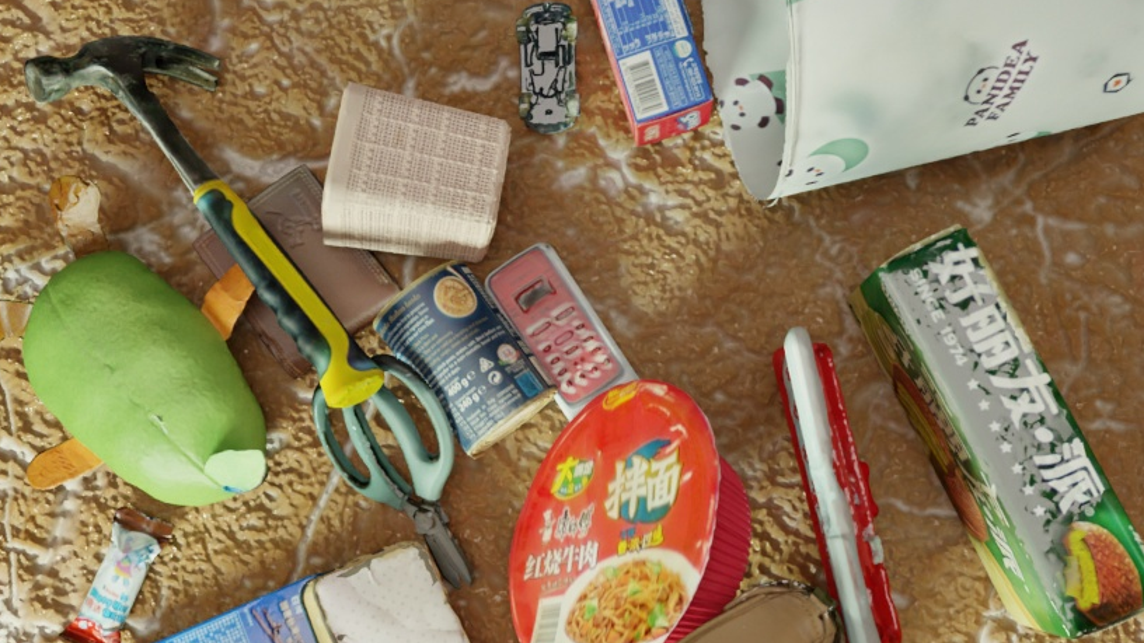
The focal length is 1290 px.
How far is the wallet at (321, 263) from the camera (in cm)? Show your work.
Edges: (255, 195), (357, 330)
Real size ≈ 11.8 cm
Apparent size = sqrt((357 - 255)^2 + (330 - 195)^2) = 169 px
Depth = focal length * real size / apparent size = 1290 * 11.8 / 169 = 90.1 cm
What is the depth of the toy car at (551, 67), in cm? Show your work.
Edges: (545, 2), (549, 133)
Real size ≈ 9.1 cm
Apparent size = sqrt((549 - 545)^2 + (133 - 2)^2) = 131 px
Depth = focal length * real size / apparent size = 1290 * 9.1 / 131 = 89.6 cm
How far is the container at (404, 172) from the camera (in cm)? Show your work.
Edges: (327, 163), (501, 195)
Real size ≈ 11.7 cm
Apparent size = sqrt((501 - 327)^2 + (195 - 163)^2) = 177 px
Depth = focal length * real size / apparent size = 1290 * 11.7 / 177 = 85.3 cm
